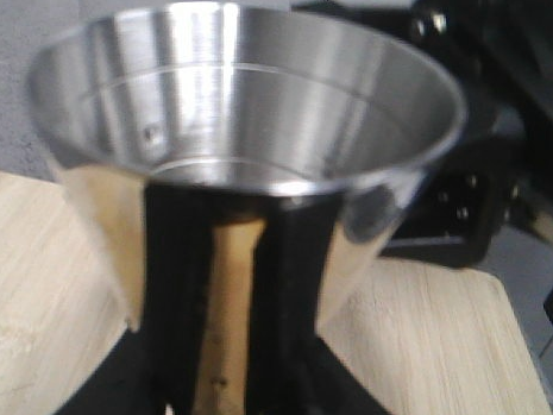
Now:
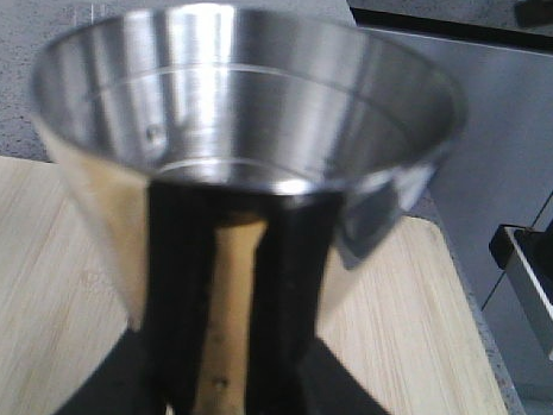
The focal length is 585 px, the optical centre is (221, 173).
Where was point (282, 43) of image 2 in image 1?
moved
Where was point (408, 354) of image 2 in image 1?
[473, 402]
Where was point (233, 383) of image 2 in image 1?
moved
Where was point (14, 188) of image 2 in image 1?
hidden
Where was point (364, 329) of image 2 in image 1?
[429, 375]
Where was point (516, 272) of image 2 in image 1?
out of view
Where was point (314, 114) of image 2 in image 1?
moved
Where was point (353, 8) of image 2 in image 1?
hidden
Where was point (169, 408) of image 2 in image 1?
moved
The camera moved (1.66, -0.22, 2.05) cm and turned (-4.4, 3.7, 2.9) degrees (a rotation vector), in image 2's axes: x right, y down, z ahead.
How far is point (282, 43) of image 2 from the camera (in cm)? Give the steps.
In image 1: it moved, so can't triangulate
Depth by eye ≈ 11.9 cm
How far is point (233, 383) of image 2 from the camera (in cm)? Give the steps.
In image 1: it moved, so can't triangulate
Depth by eye ≈ 8.0 cm
